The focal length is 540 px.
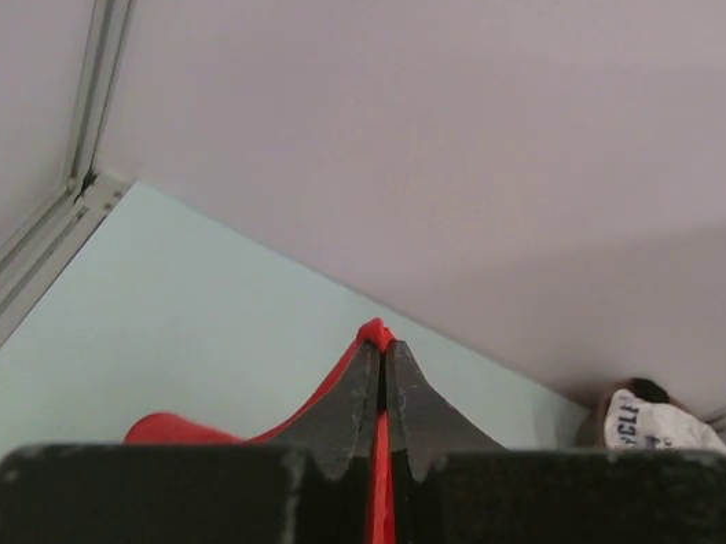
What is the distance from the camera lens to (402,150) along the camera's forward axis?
70.7 cm

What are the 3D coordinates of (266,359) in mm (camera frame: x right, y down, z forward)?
(-133, 119, 731)

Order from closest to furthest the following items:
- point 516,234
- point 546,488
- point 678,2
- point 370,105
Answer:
point 546,488
point 678,2
point 370,105
point 516,234

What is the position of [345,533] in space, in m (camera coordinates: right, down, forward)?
(-0.002, 0.026, 0.052)

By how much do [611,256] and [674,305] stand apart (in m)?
0.159

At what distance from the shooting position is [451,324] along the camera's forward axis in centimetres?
92.7

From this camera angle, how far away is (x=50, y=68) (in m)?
0.587

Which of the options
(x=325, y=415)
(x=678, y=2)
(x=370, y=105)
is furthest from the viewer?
(x=370, y=105)

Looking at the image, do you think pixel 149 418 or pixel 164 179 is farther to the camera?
pixel 164 179

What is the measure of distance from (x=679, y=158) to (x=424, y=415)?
707 mm

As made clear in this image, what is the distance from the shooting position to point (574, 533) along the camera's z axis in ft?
0.095

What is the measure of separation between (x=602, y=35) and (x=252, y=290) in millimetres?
556

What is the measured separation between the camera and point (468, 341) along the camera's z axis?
95.0 cm

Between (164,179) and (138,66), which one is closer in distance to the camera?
(138,66)

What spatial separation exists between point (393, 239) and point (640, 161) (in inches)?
13.91

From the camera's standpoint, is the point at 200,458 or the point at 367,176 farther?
the point at 367,176

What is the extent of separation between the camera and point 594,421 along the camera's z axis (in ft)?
2.913

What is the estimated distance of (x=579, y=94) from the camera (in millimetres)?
620

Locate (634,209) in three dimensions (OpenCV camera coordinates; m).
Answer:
(0.373, -0.086, 0.715)

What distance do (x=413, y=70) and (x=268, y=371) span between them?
42.6cm

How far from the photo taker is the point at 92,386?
1.963ft

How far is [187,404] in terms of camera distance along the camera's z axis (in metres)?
0.639

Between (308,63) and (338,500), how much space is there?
2.171 feet
